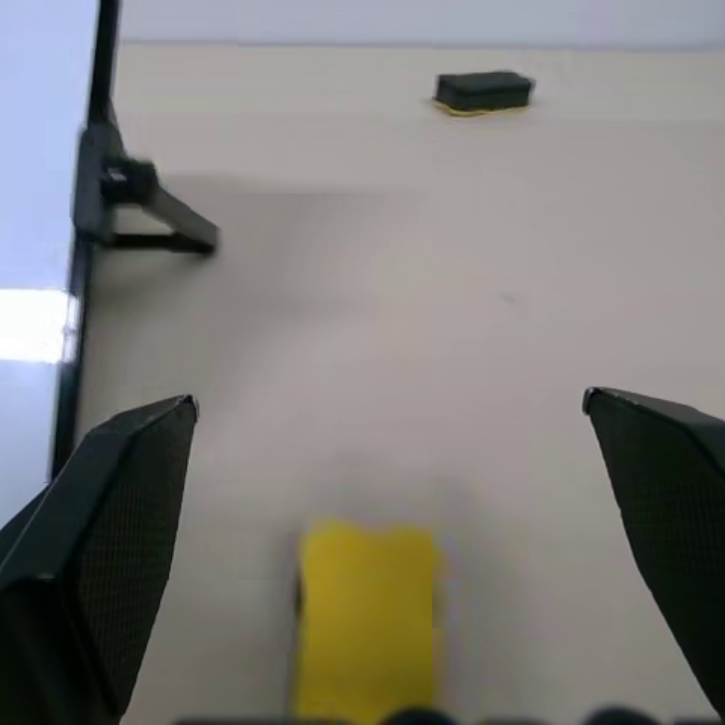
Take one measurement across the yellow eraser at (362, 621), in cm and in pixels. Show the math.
True size ≈ 3.2 cm
Edges: (297, 618), (435, 626)
Size in the image = √((435 - 297)² + (626 - 618)²) = 138 px
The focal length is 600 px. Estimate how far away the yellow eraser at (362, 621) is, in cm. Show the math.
Distance = focal length · true size / size in the image = 600 · 3.2 / 138 = 13.9 cm
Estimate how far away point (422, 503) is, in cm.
17.8
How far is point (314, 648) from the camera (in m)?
0.13
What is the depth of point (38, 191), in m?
0.17
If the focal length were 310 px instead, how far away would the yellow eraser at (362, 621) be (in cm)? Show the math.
Distance = focal length · true size / size in the image = 310 · 3.2 / 138 = 7.2 cm
